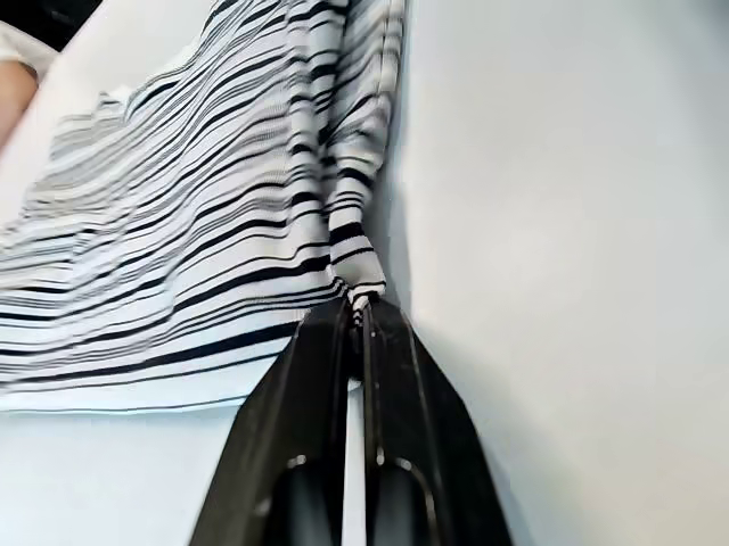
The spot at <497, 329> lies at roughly 3.6 in from the camera.
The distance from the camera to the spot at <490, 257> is 3.8 in.
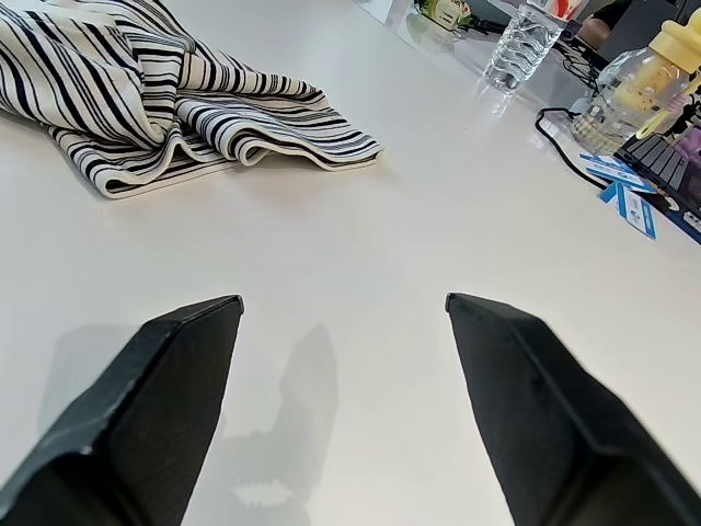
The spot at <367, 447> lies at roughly 5.8 in from the camera.
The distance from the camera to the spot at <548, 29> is 18.4 in.
